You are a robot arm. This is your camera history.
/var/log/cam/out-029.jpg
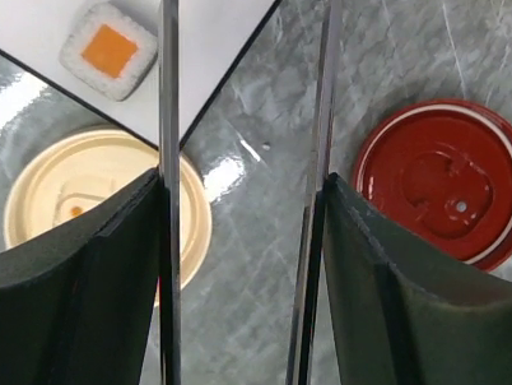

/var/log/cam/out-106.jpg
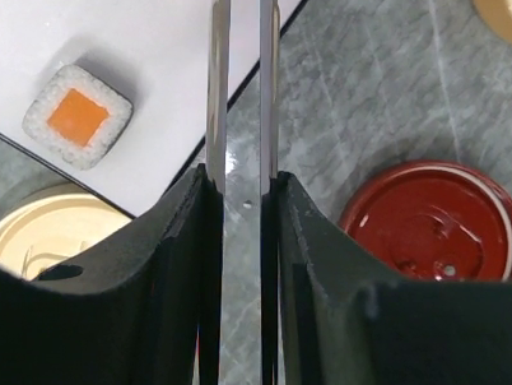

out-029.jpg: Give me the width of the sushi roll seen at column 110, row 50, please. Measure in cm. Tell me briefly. The width across the sushi roll seen at column 110, row 50 works out to 4.1 cm.
